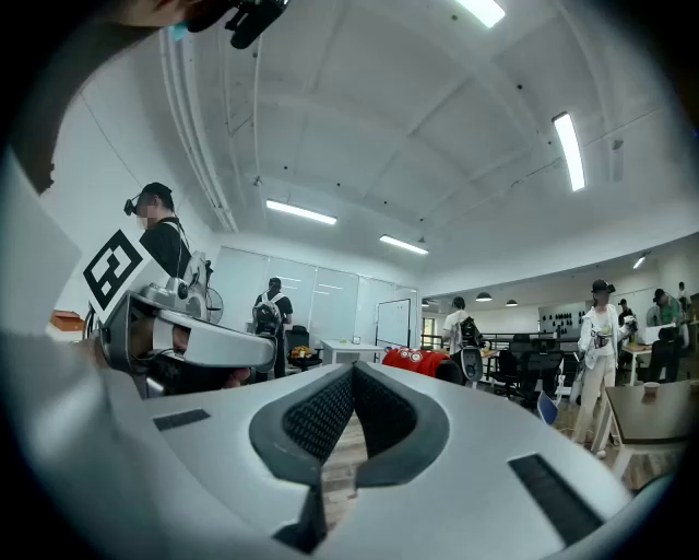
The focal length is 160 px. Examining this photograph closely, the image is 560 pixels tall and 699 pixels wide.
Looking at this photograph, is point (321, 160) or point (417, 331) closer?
point (321, 160)

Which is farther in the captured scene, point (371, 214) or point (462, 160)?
point (371, 214)

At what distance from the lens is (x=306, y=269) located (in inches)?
150.72

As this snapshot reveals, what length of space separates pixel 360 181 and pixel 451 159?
5.668ft

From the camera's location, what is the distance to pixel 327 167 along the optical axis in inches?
108.16

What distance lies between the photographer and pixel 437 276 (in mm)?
4707

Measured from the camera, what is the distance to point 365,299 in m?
4.298

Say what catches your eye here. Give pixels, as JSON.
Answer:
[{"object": "small red garment", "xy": [416, 359]}]

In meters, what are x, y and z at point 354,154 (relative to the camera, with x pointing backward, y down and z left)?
(-2.450, -2.165, -0.033)

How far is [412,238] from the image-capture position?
14.715ft

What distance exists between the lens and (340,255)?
13.943ft

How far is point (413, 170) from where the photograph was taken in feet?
8.478

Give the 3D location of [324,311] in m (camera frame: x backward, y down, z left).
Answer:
(-3.822, 0.737, 0.652)

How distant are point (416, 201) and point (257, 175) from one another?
123.74 inches

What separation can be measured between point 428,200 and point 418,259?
7.921 feet

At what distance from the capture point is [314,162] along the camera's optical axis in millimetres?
2635

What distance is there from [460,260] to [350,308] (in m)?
3.272

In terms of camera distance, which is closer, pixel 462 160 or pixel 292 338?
pixel 462 160
